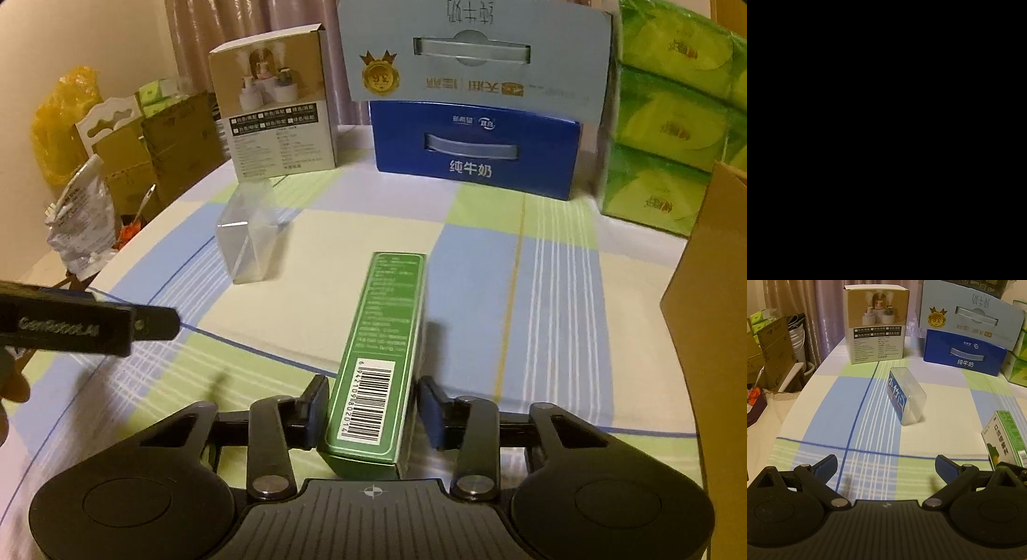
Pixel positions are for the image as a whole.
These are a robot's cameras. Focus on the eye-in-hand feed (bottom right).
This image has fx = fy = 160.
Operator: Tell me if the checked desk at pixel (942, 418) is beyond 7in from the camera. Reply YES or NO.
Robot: YES.
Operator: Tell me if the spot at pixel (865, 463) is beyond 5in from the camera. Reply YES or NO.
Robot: YES.
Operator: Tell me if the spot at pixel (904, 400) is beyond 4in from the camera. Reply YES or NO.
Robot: YES.
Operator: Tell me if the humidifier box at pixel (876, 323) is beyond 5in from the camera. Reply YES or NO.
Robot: YES.
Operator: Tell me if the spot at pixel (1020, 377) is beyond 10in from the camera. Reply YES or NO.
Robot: YES.
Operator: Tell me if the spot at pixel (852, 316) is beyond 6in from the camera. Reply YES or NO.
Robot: YES.
